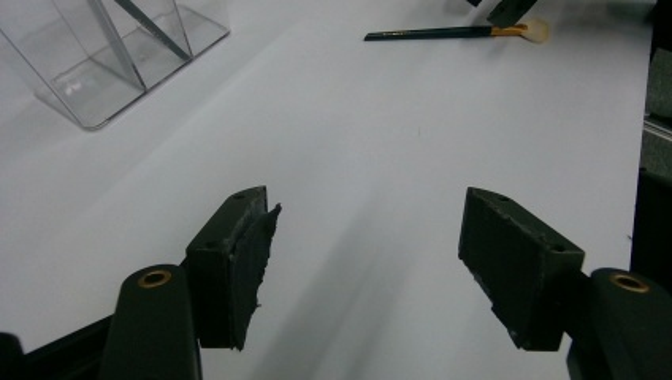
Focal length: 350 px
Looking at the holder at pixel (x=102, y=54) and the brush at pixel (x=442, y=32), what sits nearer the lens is the holder.
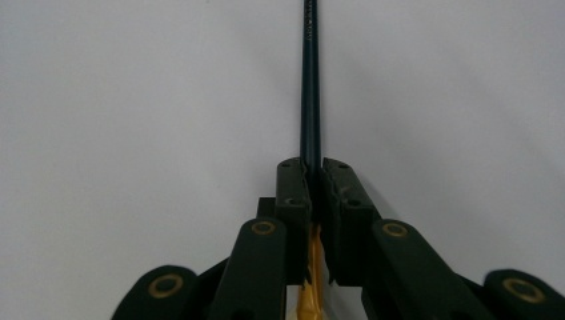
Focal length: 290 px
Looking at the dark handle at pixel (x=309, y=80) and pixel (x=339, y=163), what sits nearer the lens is pixel (x=339, y=163).
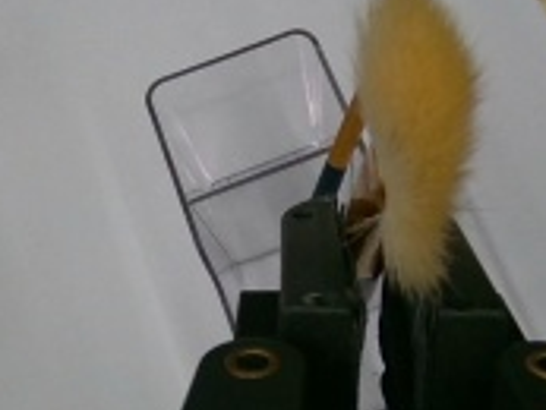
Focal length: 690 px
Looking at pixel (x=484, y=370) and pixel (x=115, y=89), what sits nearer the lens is pixel (x=484, y=370).
